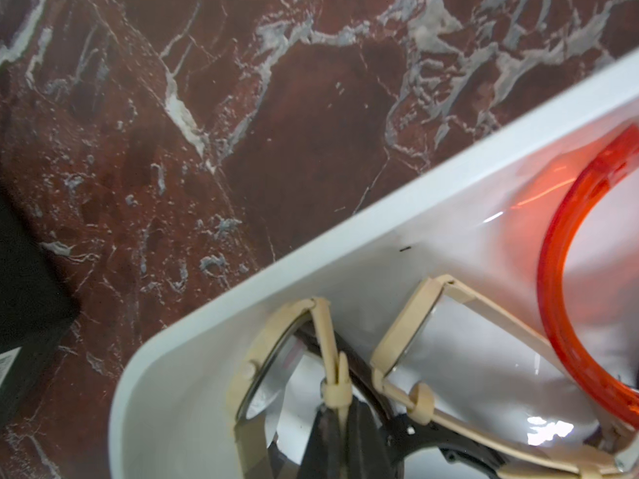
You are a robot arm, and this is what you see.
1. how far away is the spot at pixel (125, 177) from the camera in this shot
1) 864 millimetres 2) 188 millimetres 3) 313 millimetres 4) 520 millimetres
2
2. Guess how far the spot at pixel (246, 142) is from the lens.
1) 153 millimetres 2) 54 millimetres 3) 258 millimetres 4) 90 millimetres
1
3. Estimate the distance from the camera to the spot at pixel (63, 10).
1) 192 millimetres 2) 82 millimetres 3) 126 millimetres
1
